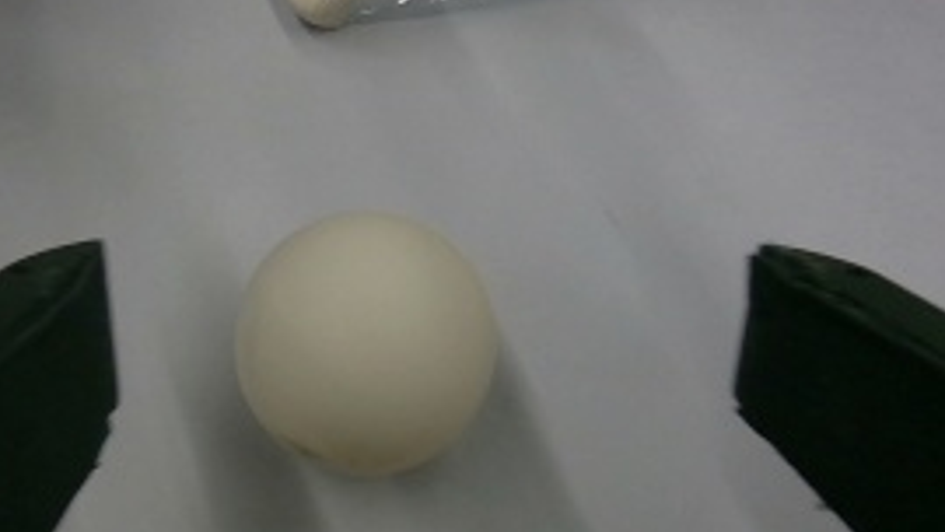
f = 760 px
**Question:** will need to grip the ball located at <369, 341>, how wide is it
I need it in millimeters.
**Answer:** Approx. 38 millimeters.

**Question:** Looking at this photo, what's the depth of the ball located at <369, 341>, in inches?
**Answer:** Approx. 4 inches.

